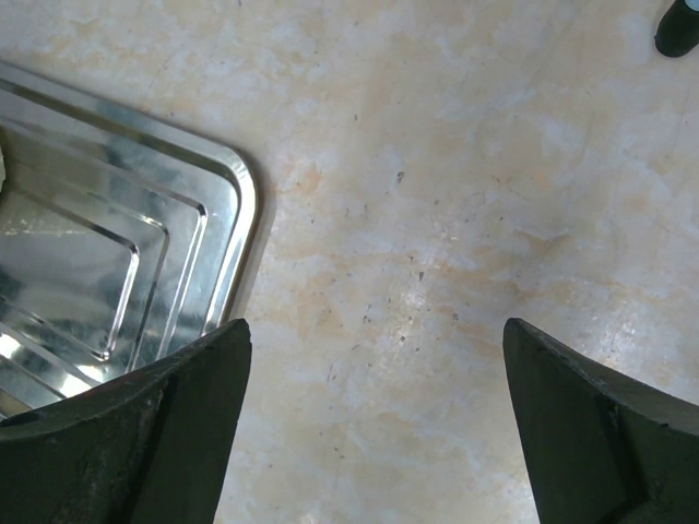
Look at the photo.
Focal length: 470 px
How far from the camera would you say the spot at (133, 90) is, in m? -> 0.338 metres
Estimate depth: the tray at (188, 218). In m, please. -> 0.319 metres
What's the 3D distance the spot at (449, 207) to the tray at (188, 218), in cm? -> 17.2 centimetres
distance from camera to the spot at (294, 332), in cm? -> 29.3 centimetres
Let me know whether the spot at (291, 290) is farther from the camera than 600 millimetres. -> No
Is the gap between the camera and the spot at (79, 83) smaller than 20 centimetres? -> No
